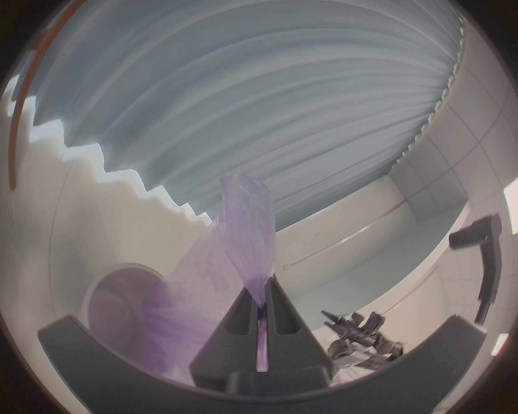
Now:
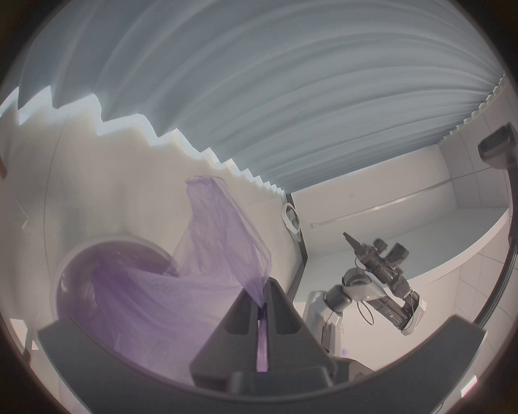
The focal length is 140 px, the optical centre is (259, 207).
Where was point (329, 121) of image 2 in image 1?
[284, 177]
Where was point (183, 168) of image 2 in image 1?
[165, 218]
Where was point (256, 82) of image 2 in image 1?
[226, 153]
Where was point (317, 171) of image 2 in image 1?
[281, 217]
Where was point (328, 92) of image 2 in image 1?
[280, 156]
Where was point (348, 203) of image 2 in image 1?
[315, 241]
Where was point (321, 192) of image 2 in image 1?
[289, 235]
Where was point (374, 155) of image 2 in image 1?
[330, 196]
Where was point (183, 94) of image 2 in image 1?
[171, 161]
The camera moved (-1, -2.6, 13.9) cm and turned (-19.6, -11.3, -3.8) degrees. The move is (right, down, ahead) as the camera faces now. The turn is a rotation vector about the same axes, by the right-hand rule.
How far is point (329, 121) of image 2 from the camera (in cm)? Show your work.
In image 1: (284, 177)
Lens distortion: too large to triangulate
Depth ≈ 64.3 cm
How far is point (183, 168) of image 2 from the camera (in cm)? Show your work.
In image 1: (165, 218)
Lens distortion: too large to triangulate
Depth ≈ 56.7 cm
